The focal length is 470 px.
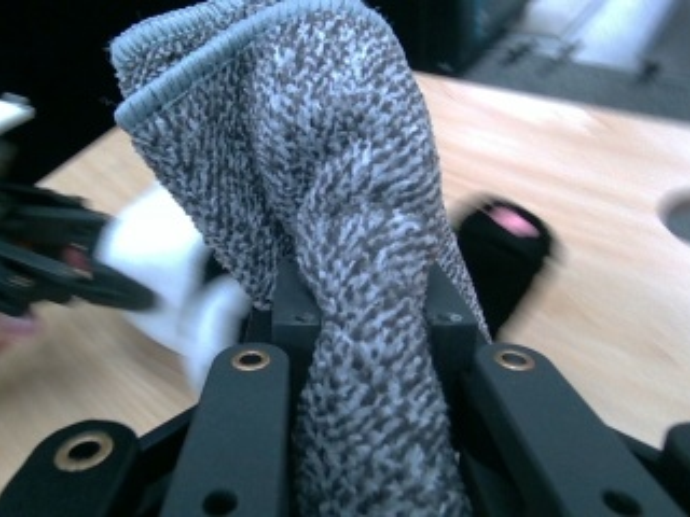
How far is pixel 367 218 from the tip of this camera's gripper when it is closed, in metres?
0.04

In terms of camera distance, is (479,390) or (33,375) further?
(33,375)

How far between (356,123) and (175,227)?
7.36 inches

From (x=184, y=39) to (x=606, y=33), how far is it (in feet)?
6.00

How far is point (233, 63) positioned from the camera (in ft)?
0.28

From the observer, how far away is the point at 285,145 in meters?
0.08

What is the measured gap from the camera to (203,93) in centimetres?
8.7

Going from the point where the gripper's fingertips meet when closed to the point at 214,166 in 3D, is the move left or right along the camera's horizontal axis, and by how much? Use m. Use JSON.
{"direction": "left", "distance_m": 0.028}

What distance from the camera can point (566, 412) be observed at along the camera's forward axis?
6.2 cm

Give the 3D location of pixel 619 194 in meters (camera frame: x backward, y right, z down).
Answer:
(-0.321, 0.182, -0.042)

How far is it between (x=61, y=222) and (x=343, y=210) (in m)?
0.25

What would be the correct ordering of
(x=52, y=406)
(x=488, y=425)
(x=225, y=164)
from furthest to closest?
1. (x=52, y=406)
2. (x=225, y=164)
3. (x=488, y=425)

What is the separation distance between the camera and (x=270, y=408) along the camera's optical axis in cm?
6.0

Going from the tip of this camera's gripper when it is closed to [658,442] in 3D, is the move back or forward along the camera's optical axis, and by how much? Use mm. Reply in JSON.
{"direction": "forward", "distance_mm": 111}

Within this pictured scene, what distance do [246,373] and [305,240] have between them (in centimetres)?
2.7

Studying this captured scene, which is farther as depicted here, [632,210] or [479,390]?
[632,210]

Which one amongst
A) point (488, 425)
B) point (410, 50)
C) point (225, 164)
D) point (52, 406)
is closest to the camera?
point (488, 425)

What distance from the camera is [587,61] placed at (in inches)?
57.84

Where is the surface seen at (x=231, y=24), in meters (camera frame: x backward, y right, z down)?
(-0.088, -0.022, -0.045)

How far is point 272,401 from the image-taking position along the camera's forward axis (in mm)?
61

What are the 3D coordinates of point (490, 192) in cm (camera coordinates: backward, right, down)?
(-34.7, 10.5, -4.8)

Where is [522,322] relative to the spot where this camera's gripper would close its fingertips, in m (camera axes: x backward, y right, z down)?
(-0.164, 0.100, 0.030)

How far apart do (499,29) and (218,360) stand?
1.79 m

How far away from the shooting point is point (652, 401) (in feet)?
0.78

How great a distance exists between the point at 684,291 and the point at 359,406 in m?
0.27

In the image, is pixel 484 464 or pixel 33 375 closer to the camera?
pixel 484 464

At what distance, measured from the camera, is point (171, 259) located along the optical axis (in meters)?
0.24
